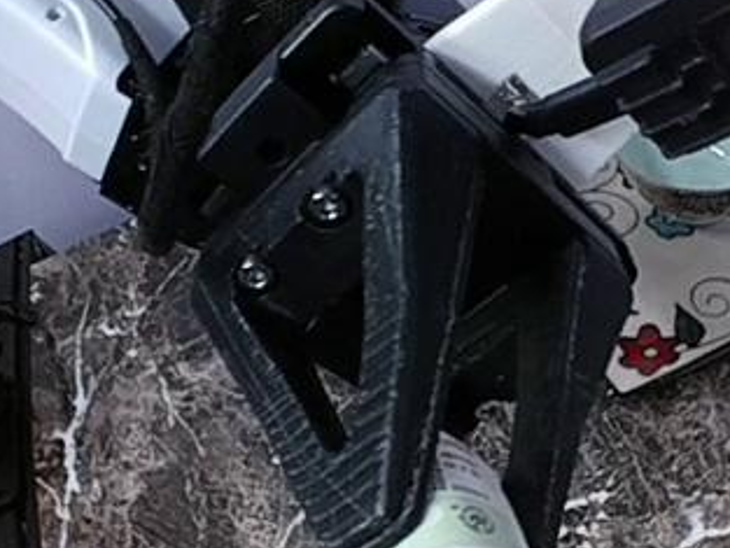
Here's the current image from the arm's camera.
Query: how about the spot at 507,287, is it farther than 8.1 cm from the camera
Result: Yes
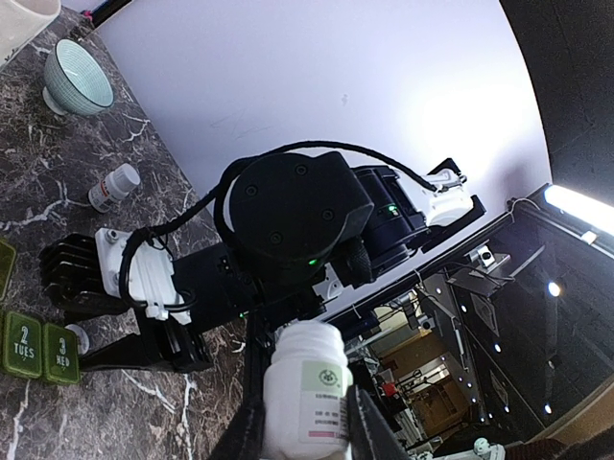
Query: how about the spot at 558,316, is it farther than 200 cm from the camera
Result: Yes
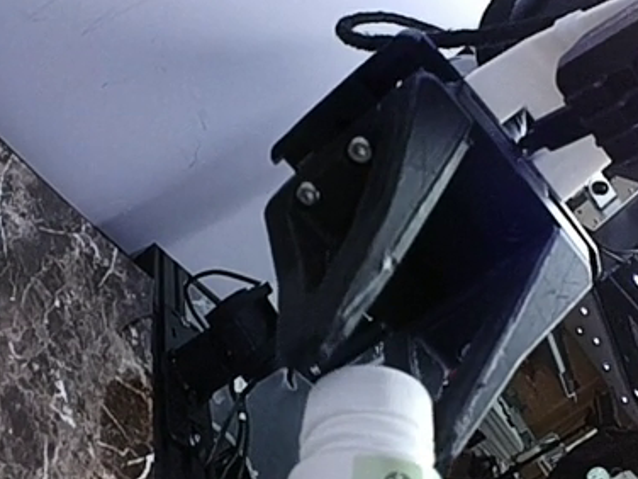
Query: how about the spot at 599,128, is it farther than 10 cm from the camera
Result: Yes
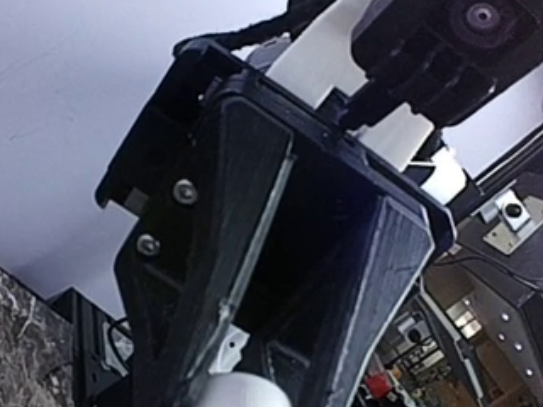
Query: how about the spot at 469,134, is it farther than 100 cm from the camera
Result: No
